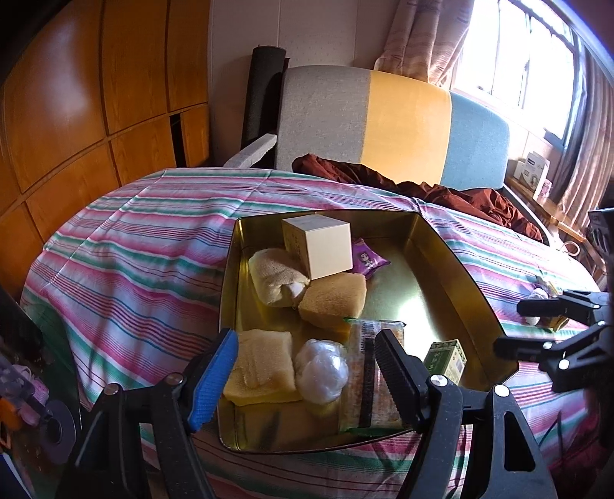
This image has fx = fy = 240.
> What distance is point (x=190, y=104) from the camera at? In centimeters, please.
88.0 cm
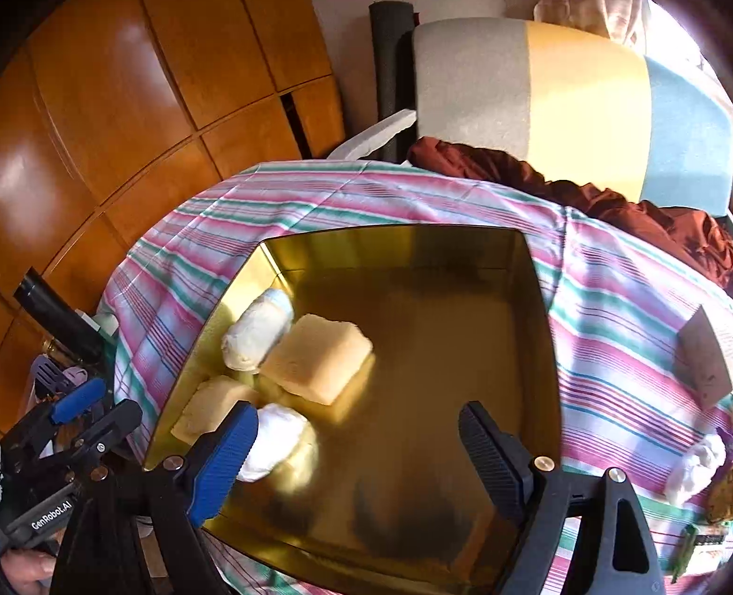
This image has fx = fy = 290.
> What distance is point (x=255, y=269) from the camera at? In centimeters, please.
29.8 cm
